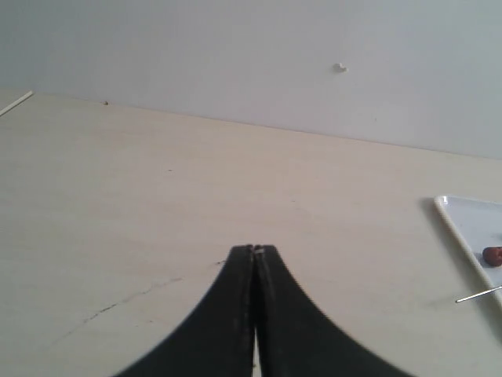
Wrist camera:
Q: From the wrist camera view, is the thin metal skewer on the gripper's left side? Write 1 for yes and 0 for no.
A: 0
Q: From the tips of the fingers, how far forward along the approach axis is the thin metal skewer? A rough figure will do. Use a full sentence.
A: The remaining forward travel before the fingers are even with the thin metal skewer is 23 cm.
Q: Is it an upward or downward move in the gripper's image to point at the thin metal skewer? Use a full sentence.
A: In the wrist camera frame, the gripper points at the thin metal skewer by going down.
